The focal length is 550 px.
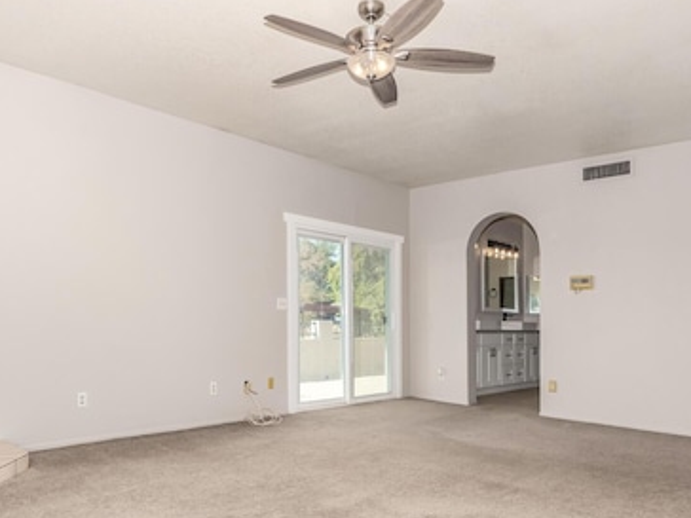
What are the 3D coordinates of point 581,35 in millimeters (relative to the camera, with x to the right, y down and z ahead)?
(1410, -1338, 3616)

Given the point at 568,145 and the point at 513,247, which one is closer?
the point at 568,145

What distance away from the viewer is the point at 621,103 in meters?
4.70

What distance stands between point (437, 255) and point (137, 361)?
4.14 m

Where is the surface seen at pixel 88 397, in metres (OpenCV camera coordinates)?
(-2.02, 1.09, 4.05)

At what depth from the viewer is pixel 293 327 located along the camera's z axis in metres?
5.73

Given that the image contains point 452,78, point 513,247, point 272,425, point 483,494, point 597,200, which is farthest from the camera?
point 513,247

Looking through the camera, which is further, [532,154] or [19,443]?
[532,154]

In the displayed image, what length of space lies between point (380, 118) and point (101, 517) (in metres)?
3.76

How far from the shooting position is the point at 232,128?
5.19m

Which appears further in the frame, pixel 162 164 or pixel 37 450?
pixel 162 164

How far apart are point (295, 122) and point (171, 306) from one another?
1972 mm

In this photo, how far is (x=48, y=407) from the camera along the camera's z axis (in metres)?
3.81

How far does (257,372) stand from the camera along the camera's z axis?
5.35 m

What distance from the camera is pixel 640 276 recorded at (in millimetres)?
5698

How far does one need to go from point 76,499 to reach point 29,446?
1239 millimetres

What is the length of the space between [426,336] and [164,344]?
3714 mm

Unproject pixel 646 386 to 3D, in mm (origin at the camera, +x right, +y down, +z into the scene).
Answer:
(2916, 1269, 5566)

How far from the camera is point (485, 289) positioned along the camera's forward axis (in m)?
8.25

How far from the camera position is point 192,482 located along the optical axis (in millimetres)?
3178

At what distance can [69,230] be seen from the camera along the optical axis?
13.4 ft

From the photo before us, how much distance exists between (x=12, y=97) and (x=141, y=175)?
3.56 feet

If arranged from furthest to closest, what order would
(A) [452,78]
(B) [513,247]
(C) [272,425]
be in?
(B) [513,247]
(C) [272,425]
(A) [452,78]
